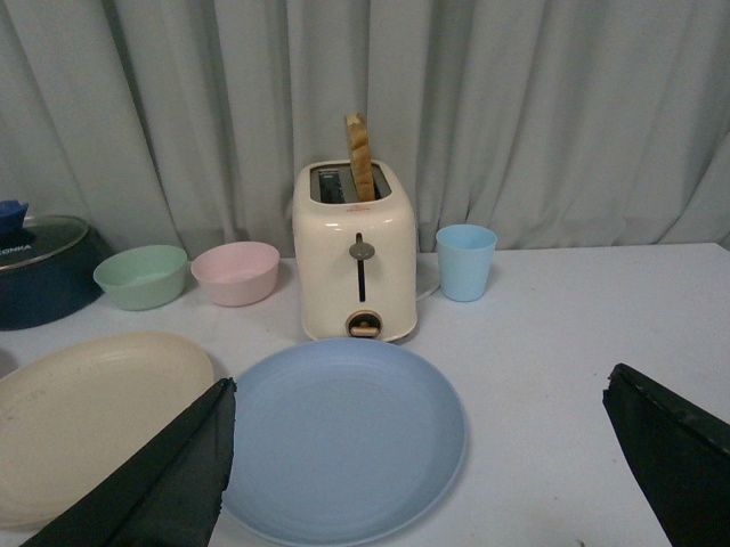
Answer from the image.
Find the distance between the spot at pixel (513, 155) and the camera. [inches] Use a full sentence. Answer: The estimated depth of the spot at pixel (513, 155) from the camera is 24.7 in.
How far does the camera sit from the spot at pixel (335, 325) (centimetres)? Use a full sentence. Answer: The depth of the spot at pixel (335, 325) is 49.4 cm.
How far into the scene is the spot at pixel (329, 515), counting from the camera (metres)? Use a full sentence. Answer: The distance from the camera to the spot at pixel (329, 515) is 0.344 m.
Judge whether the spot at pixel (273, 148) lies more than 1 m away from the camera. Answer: No
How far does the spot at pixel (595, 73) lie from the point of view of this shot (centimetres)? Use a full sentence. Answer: In camera coordinates, the spot at pixel (595, 73) has a depth of 56.9 cm.
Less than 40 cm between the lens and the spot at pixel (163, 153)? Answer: No
